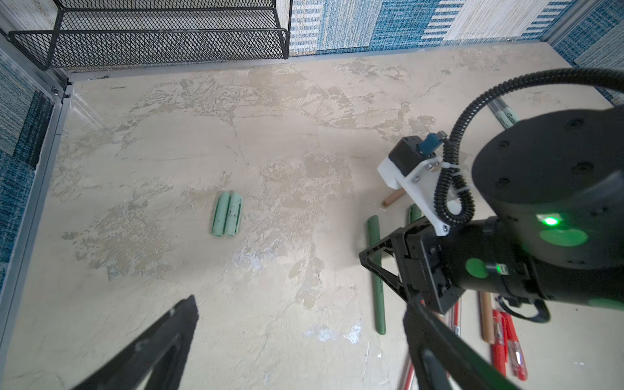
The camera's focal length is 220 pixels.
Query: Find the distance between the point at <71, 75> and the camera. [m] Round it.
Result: 0.39 m
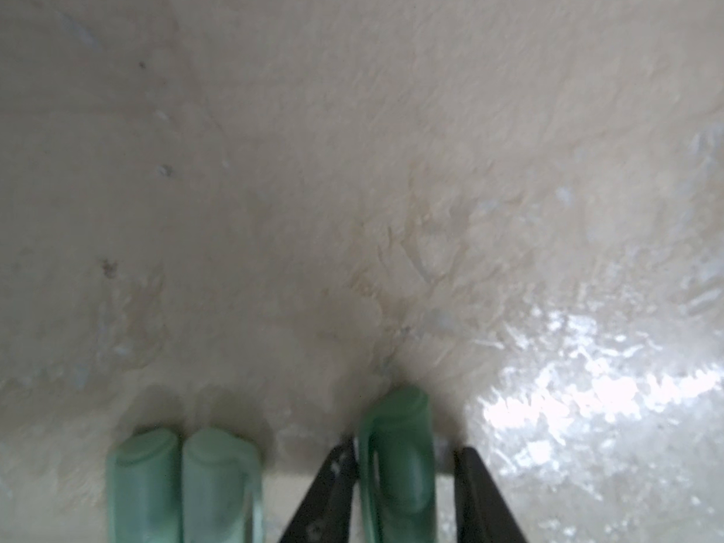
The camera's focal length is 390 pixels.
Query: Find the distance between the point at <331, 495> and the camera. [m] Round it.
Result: 0.08 m
